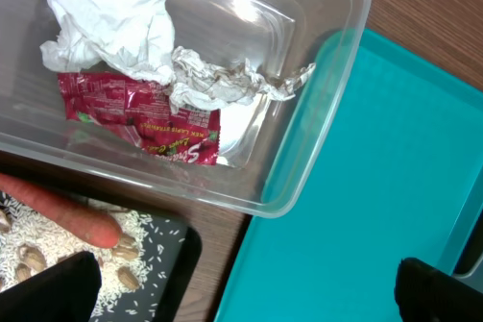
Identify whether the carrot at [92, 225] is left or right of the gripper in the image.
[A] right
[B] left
[B] left
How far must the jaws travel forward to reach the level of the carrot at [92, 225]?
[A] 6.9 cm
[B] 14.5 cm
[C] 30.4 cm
[B] 14.5 cm
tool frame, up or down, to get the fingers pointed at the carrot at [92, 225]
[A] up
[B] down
[B] down
